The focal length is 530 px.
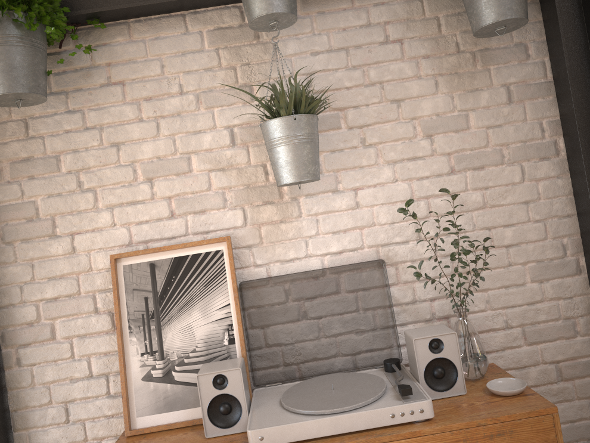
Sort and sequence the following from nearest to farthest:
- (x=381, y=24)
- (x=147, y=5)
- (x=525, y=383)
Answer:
(x=525, y=383), (x=147, y=5), (x=381, y=24)

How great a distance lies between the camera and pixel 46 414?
184 cm

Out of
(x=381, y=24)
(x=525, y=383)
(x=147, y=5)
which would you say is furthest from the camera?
(x=381, y=24)

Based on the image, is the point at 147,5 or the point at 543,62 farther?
the point at 543,62

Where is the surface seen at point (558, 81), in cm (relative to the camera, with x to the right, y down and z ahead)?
(93, -49, 184)

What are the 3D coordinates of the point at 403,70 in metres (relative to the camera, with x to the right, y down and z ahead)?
(0.39, -0.54, 1.86)

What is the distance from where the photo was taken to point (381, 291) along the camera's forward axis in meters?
1.85

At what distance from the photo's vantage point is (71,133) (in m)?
1.84

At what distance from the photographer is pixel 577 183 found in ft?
6.04

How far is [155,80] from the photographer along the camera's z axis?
185 cm

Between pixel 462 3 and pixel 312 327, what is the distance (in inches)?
50.0

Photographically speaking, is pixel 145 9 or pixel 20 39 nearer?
pixel 20 39

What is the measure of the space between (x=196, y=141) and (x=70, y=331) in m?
0.79

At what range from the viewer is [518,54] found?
73.7 inches

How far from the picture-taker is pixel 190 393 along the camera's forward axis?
5.69 ft

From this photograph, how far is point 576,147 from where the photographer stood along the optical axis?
1807 mm

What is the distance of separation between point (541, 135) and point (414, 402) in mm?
1060

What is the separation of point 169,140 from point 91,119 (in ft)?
0.93

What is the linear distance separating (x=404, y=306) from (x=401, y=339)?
0.11 meters

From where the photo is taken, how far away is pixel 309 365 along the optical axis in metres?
1.82

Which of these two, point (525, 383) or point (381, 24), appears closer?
point (525, 383)

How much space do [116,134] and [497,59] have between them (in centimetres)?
138

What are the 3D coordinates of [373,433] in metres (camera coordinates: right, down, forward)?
(0.21, 0.57, 1.44)
